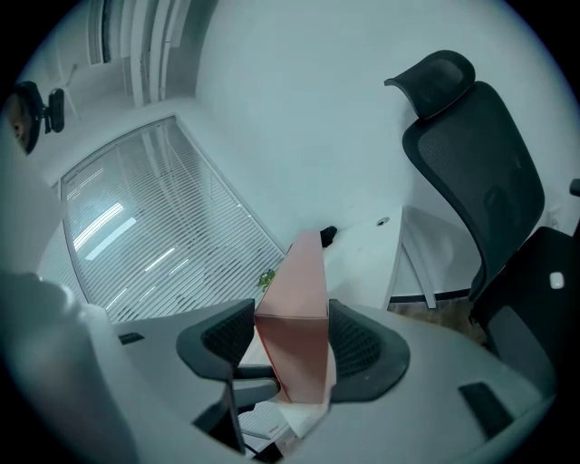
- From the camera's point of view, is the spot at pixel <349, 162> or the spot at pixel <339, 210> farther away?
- The spot at pixel <339, 210>.
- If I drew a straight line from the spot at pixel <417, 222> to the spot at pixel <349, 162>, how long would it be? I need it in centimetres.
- 43.4 cm.
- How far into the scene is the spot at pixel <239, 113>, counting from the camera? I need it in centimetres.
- 76.2 cm.
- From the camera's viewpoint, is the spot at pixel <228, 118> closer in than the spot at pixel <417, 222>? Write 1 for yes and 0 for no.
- 0
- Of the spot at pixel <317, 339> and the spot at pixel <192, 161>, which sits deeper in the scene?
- The spot at pixel <192, 161>.
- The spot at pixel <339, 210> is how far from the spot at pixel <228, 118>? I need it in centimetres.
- 109.3 cm.
